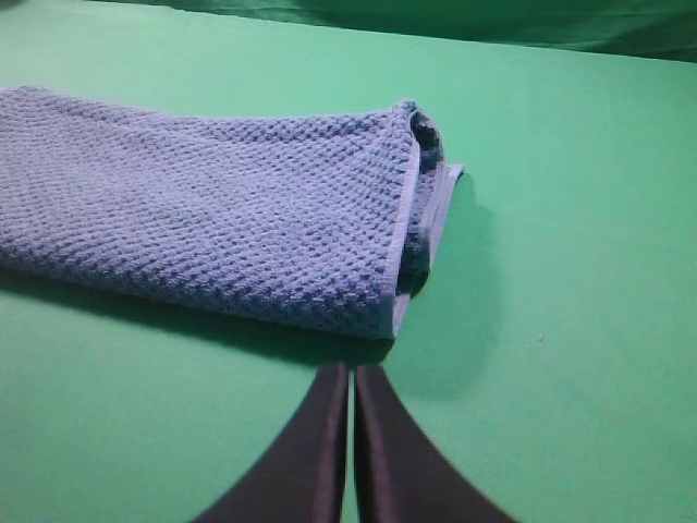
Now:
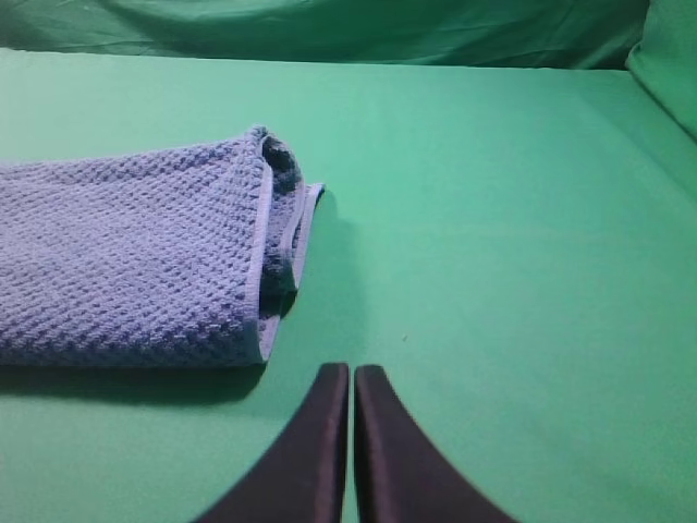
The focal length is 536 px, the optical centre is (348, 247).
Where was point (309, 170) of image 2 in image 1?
[448, 151]
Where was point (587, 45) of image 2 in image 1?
out of view
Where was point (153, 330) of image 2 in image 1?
[293, 289]
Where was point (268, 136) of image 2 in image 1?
[416, 111]
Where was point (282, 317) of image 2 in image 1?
[412, 296]
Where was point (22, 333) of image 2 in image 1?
[176, 274]
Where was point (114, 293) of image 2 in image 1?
[260, 249]
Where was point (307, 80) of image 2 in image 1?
[451, 57]
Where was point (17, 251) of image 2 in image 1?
[174, 197]
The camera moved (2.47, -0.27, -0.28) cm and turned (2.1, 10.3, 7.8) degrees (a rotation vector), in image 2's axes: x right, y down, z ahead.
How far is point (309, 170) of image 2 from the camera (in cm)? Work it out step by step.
Same point in image 1: (448, 151)
Lens distortion: small
With the camera's turn undone = (448, 151) rotated by (-2.1, -10.3, -7.8) degrees = (338, 167)
Parallax in x = 338 - 309 = 29 px
Pixels from centre = 338 - 348 = -10 px
Depth = (focal length * move right - pixels from centre * move ahead) / parallax = (536 * 2.47 - (-10) * (-0.28)) / 29 = (1323.92 - 2.8) / 29 = 1321.12 / 29 = 45.6 cm
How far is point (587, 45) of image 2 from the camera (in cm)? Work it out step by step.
Same point in image 1: out of view, so can't triangulate
Depth ~ 65.2 cm
